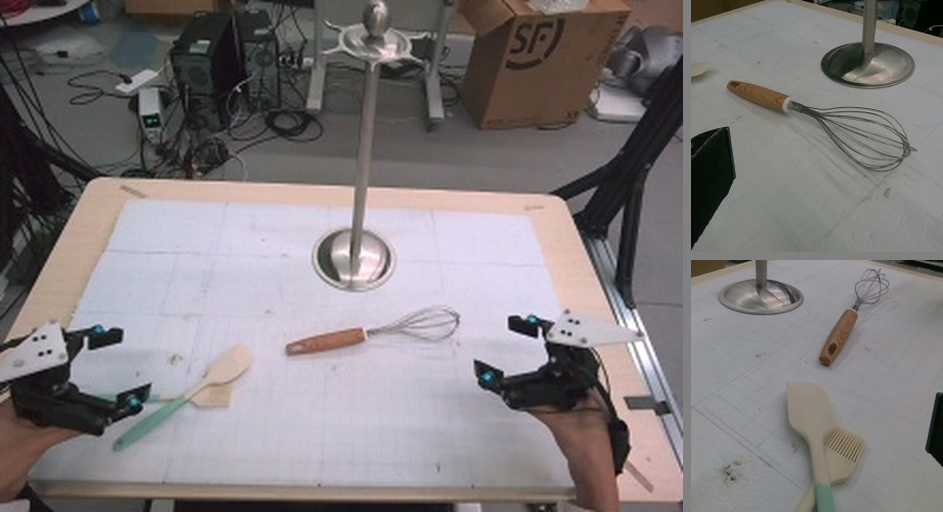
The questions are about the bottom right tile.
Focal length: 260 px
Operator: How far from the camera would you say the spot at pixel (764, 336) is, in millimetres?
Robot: About 340 millimetres.
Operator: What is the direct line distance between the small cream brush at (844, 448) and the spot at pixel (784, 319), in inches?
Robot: About 9.4 inches.
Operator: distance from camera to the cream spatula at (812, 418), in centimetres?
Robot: About 22.2 centimetres.
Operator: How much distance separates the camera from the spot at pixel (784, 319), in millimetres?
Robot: About 386 millimetres.
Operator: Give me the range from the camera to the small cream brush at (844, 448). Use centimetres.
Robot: About 21.8 centimetres.
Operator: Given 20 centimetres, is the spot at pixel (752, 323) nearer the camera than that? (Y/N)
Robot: N.
